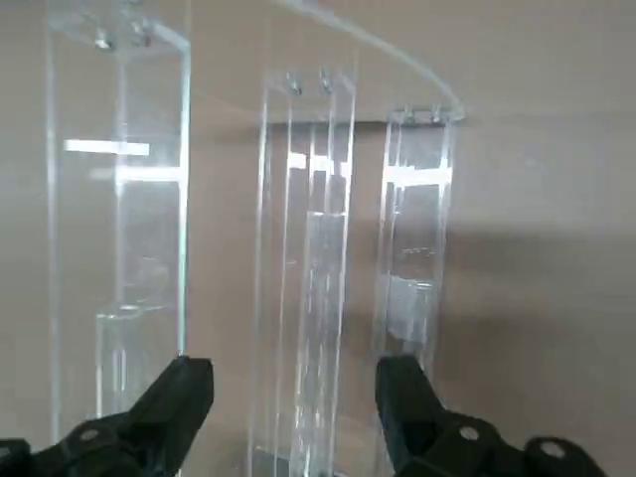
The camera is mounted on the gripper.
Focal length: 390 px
The thermometer located at (324, 297) sits 32.8 centimeters from the camera.
The surface at (335, 291) has a depth from the camera of 32.4 centimeters.
The 3D distance between the thermometer located at (324, 297) and the surface at (218, 337) comes to 12.1 centimeters.
The camera depth at the surface at (454, 237) is 28.7 centimeters.
From the viewpoint of this photo, the surface at (240, 458) is 37.3 centimeters away.
The camera depth at the surface at (218, 337) is 37.4 centimeters.
Between the surface at (312, 284) and the surface at (594, 297), the nearer to the camera turns out to be the surface at (594, 297).
